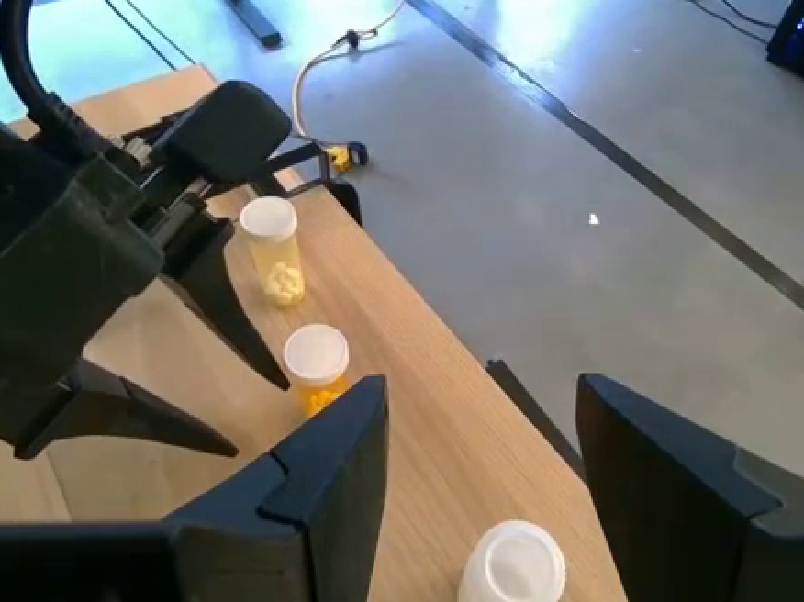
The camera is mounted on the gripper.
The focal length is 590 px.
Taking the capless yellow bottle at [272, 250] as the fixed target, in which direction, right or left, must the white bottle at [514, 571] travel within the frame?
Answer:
left
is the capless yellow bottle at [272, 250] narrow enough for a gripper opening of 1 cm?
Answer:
no
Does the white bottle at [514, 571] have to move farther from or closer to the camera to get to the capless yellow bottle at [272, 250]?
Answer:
farther
